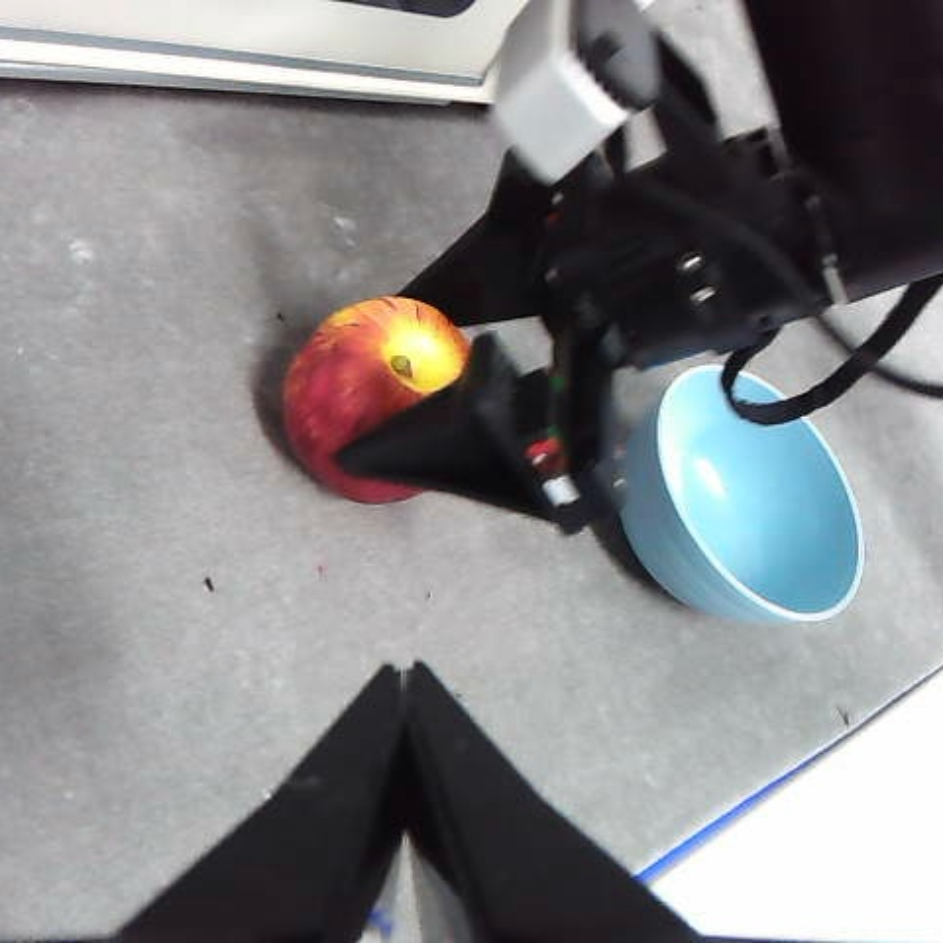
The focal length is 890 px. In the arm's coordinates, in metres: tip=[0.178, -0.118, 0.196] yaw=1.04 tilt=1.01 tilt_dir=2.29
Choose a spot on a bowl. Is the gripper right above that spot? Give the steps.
Bowl: at (741, 521)
Where the gripper would land: (129, 882)
Offset right in the picture ≈ 0.274 m
Offset up in the picture ≈ 0.181 m
Picture right, in the arm's axes = (cos(yaw), sin(yaw)) = (cos(1.04), sin(1.04)) = (0.506, 0.862)
Picture up, in the arm's axes = (-sin(yaw), cos(yaw)) = (-0.862, 0.506)
Move = offset right × picture right + offset up × picture up = 0.274 × (0.506, 0.862) + 0.181 × (-0.862, 0.506) = (-0.017, 0.328) m
Goal = tip + move = (0.178, -0.118) + (-0.017, 0.328) = (0.161, 0.210) m
Length of the move = √((-0.017)² + 0.328²) = 0.328 m
Lined up (within 0.02 m)? 0.328 ≥ 0.02, so no
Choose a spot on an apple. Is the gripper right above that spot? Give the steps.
Apple: at (380, 354)
Where the gripper would land: (129, 882)
Offset right in the picture ≈ 0.045 m
Offset up in the picture ≈ 0.162 m
Picture right, in the arm's axes = (cos(yaw), sin(yaw)) = (cos(1.04), sin(1.04)) = (0.506, 0.862)
Picture up, in the arm's axes = (-sin(yaw), cos(yaw)) = (-0.862, 0.506)
Move = offset right × picture right + offset up × picture up = 0.045 × (0.506, 0.862) + 0.162 × (-0.862, 0.506) = (-0.117, 0.121) m
Goal = tip + move = (0.178, -0.118) + (-0.117, 0.121) = (0.061, 0.003) m
Length of the move = √((-0.117)² + 0.121²) = 0.168 m
Lined up (within 0.02 m)? 0.168 ≥ 0.02, so no
